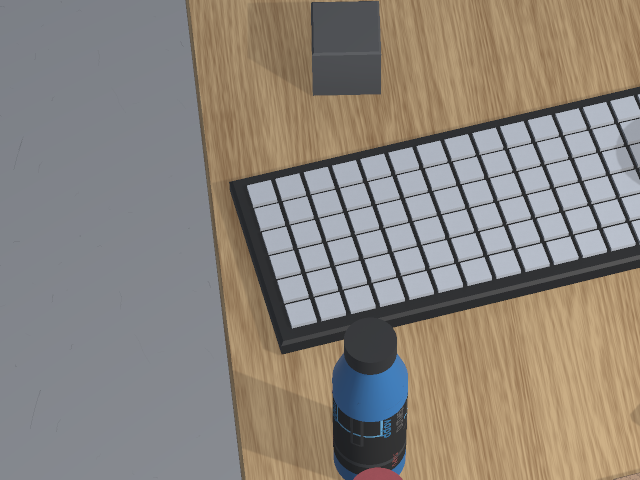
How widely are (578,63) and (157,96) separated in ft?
3.943

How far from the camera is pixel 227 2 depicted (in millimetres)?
1708

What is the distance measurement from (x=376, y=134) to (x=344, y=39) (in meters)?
0.067

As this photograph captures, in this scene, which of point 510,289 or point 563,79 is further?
point 563,79

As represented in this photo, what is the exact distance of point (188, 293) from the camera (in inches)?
105.12

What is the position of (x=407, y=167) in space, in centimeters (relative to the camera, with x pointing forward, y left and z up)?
(160.7, -5.7, 4.7)

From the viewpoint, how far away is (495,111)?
1.652 meters

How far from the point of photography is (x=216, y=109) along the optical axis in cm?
165.6

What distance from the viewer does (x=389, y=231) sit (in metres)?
1.579

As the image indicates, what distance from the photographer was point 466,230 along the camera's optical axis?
5.178ft

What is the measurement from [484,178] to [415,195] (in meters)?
0.047

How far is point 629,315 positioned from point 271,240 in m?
0.230

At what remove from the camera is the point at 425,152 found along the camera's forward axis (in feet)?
5.293

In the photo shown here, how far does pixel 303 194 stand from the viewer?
1597 mm

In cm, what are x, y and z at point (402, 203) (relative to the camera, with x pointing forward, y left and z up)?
(159.4, -5.3, 2.3)

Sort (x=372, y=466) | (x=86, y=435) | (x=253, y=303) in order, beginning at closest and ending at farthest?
(x=372, y=466), (x=253, y=303), (x=86, y=435)

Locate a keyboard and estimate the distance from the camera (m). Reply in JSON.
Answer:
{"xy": [446, 220], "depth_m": 1.583}

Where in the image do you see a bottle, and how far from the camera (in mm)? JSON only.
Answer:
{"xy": [369, 401], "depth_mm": 1414}

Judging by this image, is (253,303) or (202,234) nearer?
(253,303)
